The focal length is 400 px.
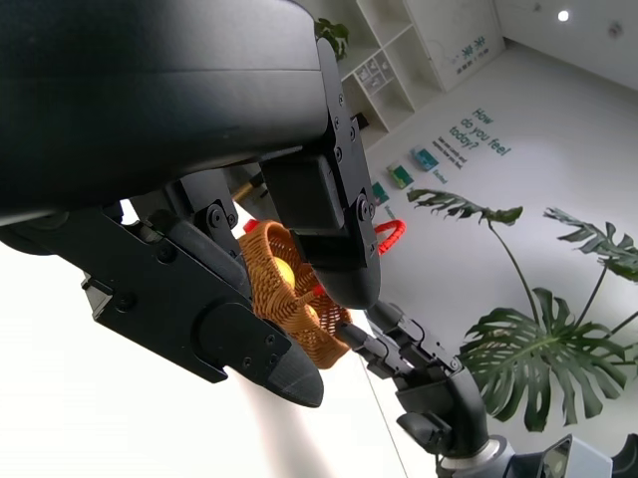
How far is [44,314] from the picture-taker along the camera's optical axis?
25.5cm

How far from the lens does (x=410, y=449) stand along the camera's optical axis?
2.046 ft

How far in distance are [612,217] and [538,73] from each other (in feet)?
4.542

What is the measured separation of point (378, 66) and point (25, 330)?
3472 millimetres

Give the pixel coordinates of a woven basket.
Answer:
[263, 279]

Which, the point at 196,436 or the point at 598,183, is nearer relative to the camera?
the point at 196,436

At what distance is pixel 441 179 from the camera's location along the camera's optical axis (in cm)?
307.9

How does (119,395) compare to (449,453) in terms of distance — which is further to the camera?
(449,453)

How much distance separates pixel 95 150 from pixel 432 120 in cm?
361.8

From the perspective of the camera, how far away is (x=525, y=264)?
2.489m

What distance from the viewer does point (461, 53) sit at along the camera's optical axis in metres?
3.319

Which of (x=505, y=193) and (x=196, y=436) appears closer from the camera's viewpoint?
(x=196, y=436)

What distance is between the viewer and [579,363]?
4.733 feet

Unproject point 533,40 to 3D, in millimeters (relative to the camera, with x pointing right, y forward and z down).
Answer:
(1662, 3106, -1578)

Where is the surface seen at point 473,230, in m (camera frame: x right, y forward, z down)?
(1.039, 2.759, -0.056)

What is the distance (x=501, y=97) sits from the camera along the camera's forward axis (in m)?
3.158

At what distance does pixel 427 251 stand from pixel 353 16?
1893mm

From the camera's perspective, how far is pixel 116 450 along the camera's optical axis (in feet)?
0.793
